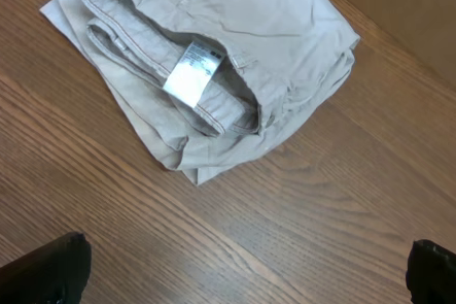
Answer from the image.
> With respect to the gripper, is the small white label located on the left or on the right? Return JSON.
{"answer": "left"}
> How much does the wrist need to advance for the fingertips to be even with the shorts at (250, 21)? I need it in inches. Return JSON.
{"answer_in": 12.5}
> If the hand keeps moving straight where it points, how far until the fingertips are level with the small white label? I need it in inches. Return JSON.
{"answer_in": 10.1}
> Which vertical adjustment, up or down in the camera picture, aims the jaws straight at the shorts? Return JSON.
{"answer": "up"}
